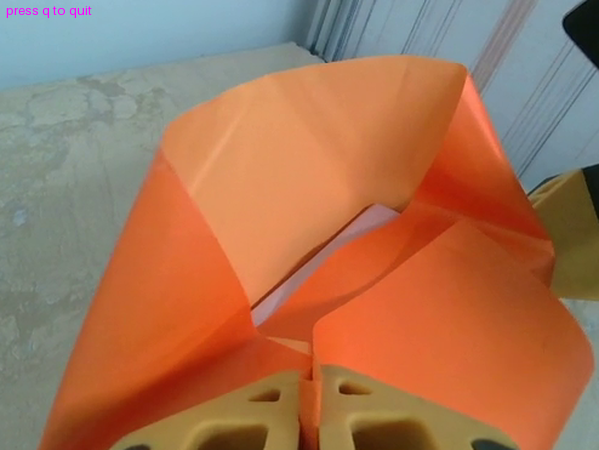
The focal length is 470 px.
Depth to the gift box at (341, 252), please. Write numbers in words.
sixteen centimetres
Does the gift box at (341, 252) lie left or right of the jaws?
right
